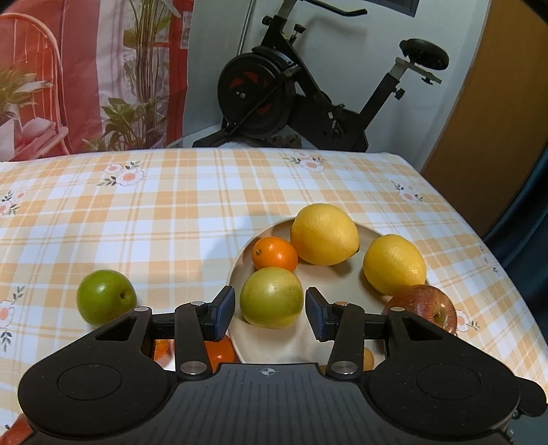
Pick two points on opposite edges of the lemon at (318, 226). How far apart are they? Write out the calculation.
Actual size ≈ 5.6 cm
Opposite edges: (306, 206), (340, 262)
Size in pixels = √((340 - 306)² + (262 - 206)²) = 66 px
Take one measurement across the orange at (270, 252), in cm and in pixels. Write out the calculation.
Actual size ≈ 3.6 cm
Opposite edges: (252, 251), (297, 255)
Size in pixels = √((297 - 252)² + (255 - 251)²) = 45 px
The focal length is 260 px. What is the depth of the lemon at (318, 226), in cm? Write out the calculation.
Depth = focal length × actual size / size in pixels = 260 × 5.6 / 66 = 22.1 cm
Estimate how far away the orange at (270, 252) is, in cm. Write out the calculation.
Depth = focal length × actual size / size in pixels = 260 × 3.6 / 45 = 20.8 cm
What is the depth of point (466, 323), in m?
0.21
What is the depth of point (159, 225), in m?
0.24
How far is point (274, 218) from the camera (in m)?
0.28
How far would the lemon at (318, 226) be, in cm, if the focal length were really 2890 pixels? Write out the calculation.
Depth = focal length × actual size / size in pixels = 2890 × 5.6 / 66 = 245.2 cm
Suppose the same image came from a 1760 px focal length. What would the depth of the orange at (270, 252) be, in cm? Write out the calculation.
Depth = focal length × actual size / size in pixels = 1760 × 3.6 / 45 = 140.8 cm
